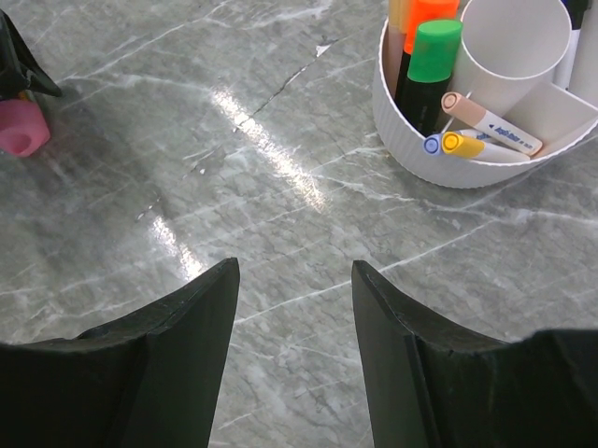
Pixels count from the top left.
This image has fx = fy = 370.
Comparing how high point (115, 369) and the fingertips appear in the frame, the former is lower.
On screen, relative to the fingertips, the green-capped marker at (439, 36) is higher.
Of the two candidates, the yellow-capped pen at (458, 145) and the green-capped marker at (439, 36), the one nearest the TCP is the yellow-capped pen.
